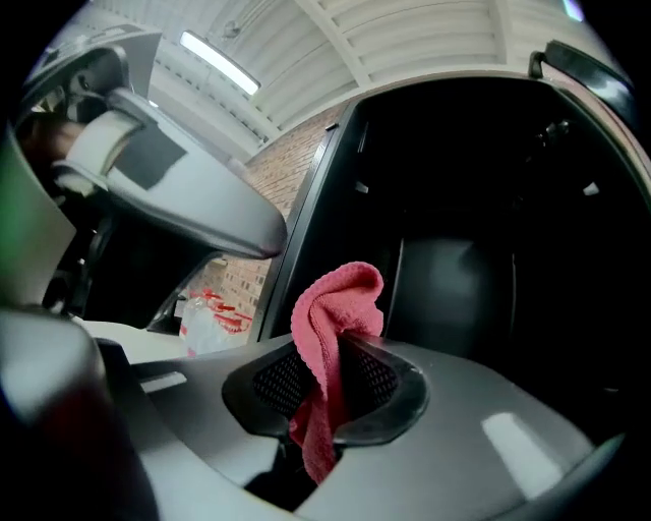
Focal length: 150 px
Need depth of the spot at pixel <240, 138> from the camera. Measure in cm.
200.2 cm.
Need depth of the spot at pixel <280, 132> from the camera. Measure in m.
1.821 m.
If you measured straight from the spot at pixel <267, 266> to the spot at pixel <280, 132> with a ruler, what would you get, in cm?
213.8 cm.
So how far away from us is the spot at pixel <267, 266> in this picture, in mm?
810 mm.
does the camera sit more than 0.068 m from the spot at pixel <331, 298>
Yes.
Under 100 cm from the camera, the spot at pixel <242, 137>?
No.
